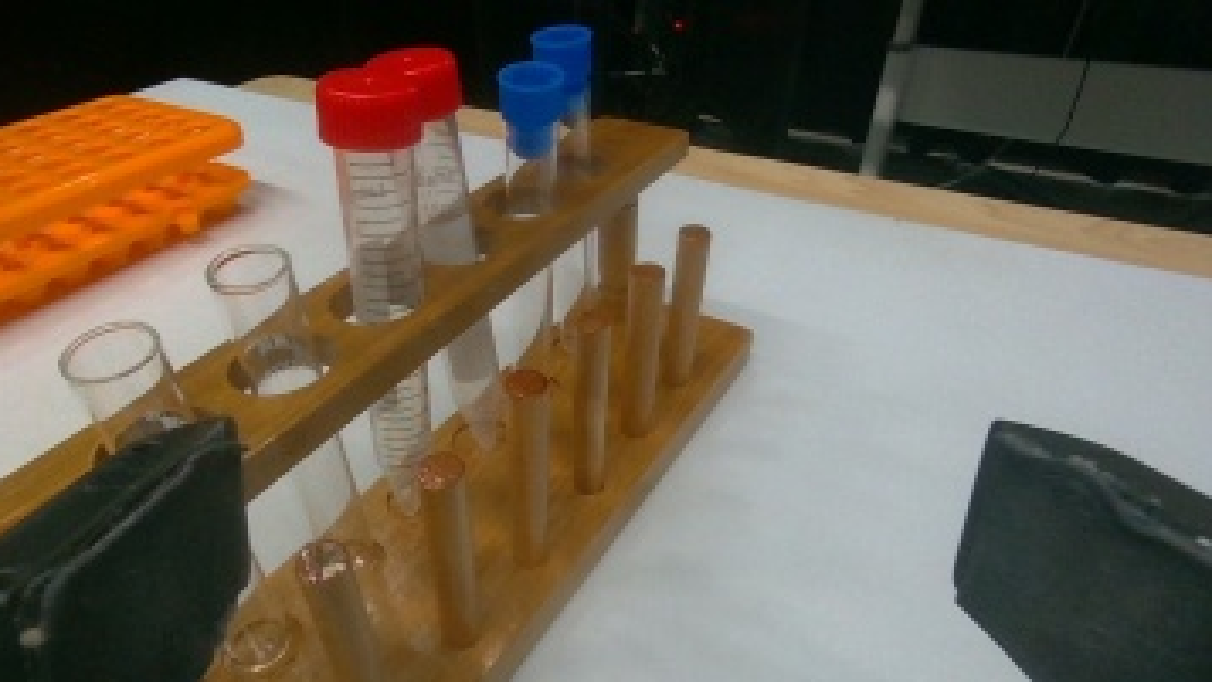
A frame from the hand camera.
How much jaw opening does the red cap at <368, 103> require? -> 2.0cm.
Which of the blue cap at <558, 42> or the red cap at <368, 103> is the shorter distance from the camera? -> The red cap.
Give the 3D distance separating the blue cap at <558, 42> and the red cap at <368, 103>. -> 7.8cm.
